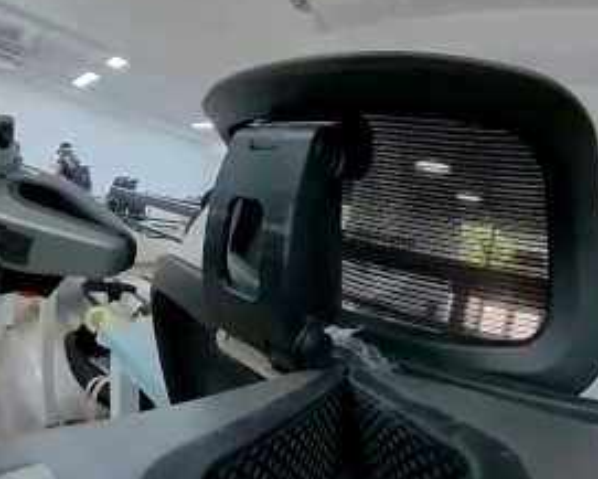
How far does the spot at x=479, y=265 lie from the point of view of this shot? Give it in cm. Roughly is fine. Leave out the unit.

17

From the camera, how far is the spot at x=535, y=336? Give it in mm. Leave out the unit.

165

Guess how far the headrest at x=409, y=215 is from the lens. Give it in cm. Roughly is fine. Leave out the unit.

18

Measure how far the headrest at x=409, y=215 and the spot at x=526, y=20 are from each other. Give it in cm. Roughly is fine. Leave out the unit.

383

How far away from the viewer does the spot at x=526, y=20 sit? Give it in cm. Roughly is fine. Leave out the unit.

246

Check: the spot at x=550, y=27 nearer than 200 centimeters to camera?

no

